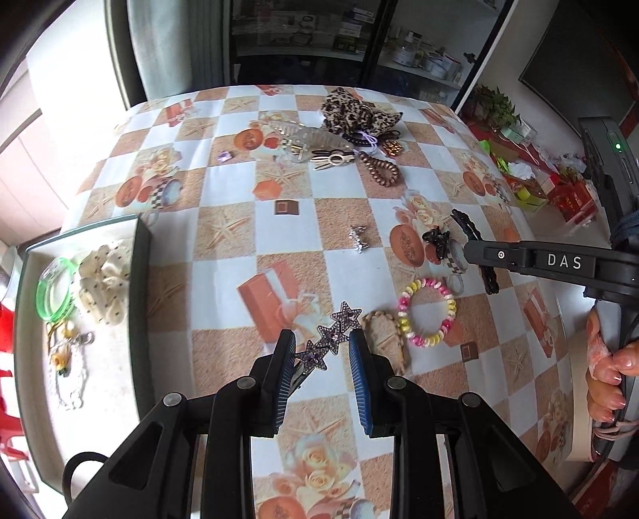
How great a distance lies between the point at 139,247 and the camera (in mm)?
183

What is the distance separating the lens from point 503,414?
0.629 feet

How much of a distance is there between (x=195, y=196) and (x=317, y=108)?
25.6 centimetres

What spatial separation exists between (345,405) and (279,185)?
0.765 feet

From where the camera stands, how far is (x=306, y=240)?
0.239 m

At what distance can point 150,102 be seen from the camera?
31.5 cm

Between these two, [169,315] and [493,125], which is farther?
[493,125]

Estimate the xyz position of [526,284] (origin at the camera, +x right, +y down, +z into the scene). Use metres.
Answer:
(0.293, 0.017, 0.266)

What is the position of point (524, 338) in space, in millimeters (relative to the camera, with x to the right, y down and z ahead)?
(265, 86, 234)

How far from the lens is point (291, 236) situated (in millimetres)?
239

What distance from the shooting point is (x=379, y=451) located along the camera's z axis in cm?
16.9

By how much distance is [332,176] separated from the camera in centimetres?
28.2

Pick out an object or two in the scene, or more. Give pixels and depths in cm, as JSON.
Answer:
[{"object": "worktop", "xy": [224, 187], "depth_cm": 25.2}, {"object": "tray", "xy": [139, 279], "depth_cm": 17.8}, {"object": "star clip", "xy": [329, 339], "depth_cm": 12.9}]

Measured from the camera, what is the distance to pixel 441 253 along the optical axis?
0.819 feet

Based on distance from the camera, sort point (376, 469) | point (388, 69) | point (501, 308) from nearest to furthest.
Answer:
point (376, 469) → point (501, 308) → point (388, 69)

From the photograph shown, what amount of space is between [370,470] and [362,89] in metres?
0.616

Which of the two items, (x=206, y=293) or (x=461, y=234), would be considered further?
(x=461, y=234)

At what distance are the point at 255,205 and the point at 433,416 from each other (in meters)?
0.243
